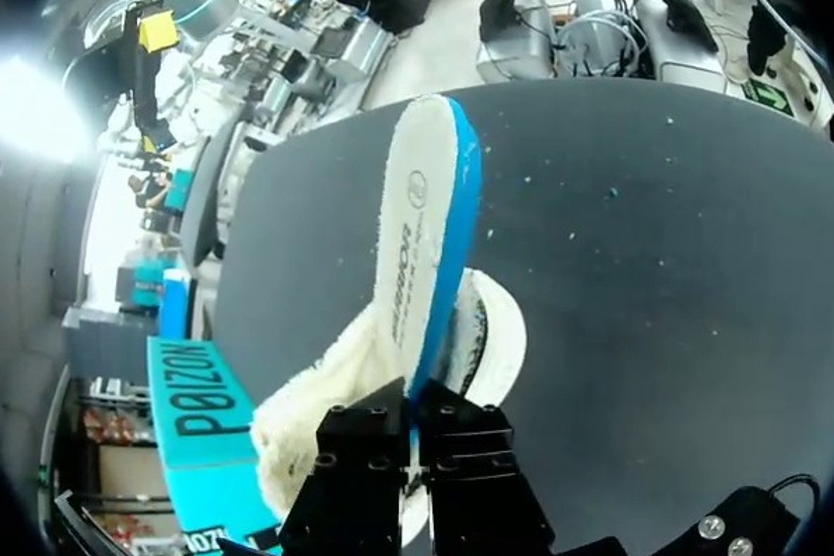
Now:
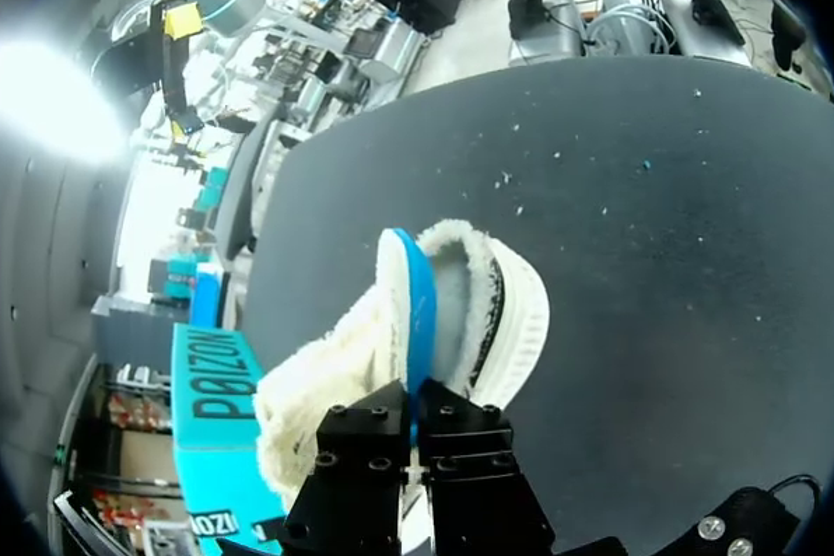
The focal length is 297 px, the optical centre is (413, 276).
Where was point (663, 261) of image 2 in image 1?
[627, 284]
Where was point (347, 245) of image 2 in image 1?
[319, 260]
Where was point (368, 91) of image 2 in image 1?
[334, 91]
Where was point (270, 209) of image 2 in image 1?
[237, 214]
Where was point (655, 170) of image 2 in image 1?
[622, 197]
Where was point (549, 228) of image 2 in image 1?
[519, 252]
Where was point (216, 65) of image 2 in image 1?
[183, 64]
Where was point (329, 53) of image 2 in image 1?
[296, 52]
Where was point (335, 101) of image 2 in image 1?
[299, 100]
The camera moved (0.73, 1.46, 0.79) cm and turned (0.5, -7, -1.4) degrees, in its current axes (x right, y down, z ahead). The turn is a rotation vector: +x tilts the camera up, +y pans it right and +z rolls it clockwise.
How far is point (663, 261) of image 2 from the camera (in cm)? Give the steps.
In image 1: (627, 284)
Lens distortion: too large to triangulate
Estimated depth ≈ 9.8 cm
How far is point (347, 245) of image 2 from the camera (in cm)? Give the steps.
In image 1: (319, 260)
Lens distortion: small
Without the rotation = (319, 260) rotated by (-0.5, 7, 1.4) degrees = (358, 261)
Parallax in y = 261 − 245 = 16 px
Pixels from centre = 261 − 276 = -15 px
Depth = (focal length × move down − pixels from centre × move ahead) ÷ parallax = (297 × 1.46 − (-15) × 0.79) ÷ 16 = (433.62 − (-11.85)) ÷ 16 = 445.47 ÷ 16 = 27.8 cm
